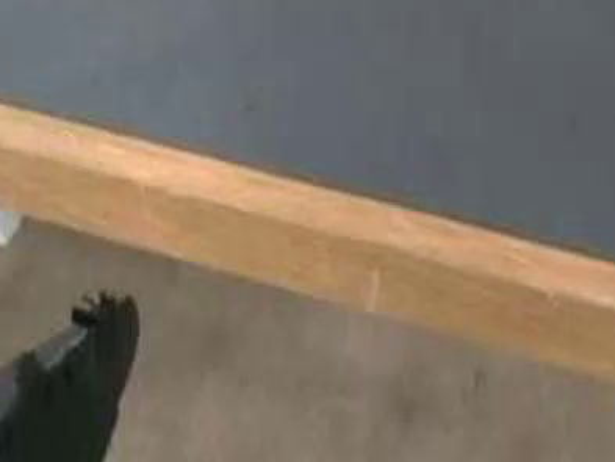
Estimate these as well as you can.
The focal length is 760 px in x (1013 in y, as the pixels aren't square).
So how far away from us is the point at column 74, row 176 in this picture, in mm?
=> Along the camera's viewing axis, the point at column 74, row 176 is 234mm out.
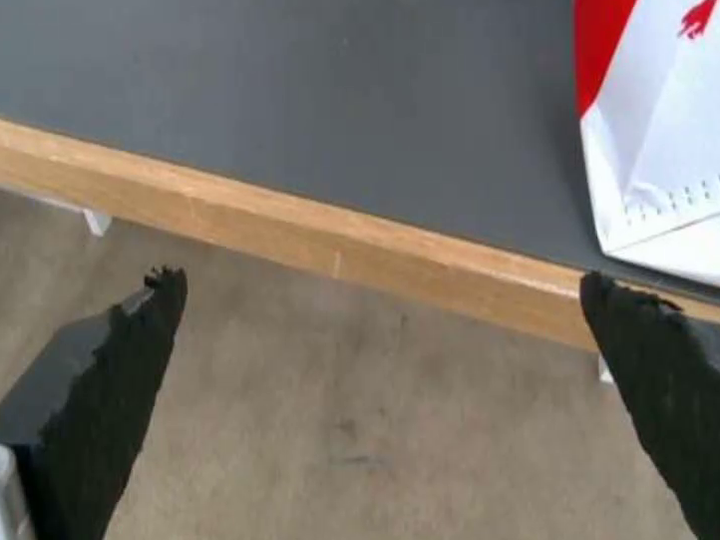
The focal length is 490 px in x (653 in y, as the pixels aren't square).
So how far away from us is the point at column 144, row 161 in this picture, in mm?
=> Along the camera's viewing axis, the point at column 144, row 161 is 224mm out.
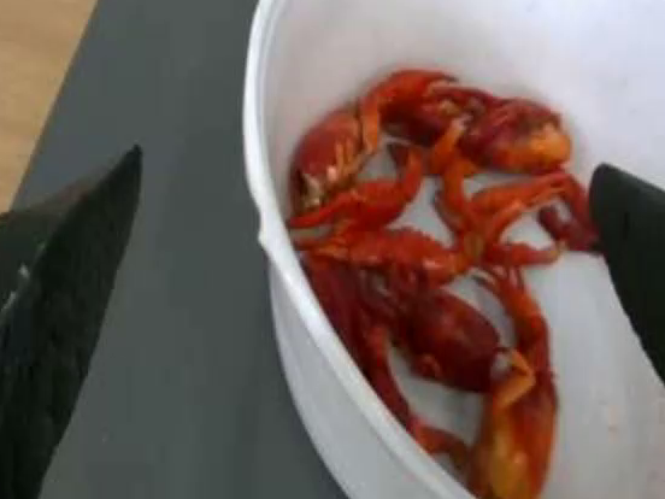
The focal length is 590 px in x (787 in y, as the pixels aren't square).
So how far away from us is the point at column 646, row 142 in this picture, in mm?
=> Along the camera's viewing axis, the point at column 646, row 142 is 272mm out.
